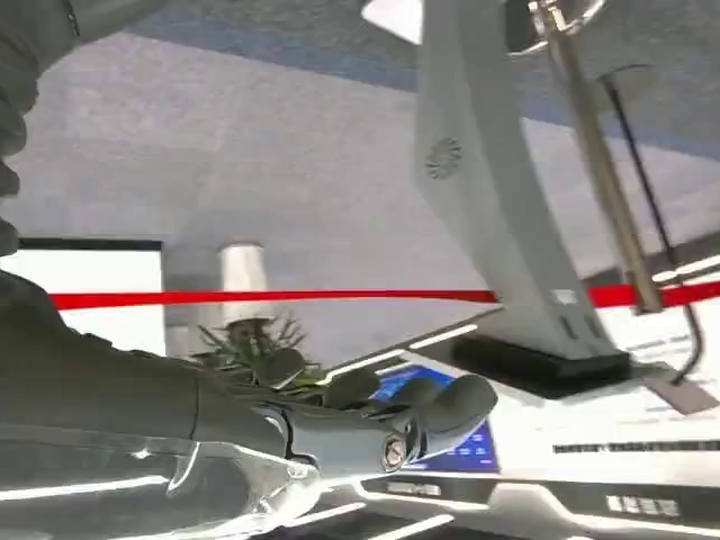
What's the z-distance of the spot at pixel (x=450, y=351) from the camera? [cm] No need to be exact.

94cm

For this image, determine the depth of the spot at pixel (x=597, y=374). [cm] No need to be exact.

87cm

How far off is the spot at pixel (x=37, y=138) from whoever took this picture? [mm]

1551mm

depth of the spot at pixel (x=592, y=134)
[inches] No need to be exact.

49in

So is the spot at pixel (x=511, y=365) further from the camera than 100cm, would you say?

no

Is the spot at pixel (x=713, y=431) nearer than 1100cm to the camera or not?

yes

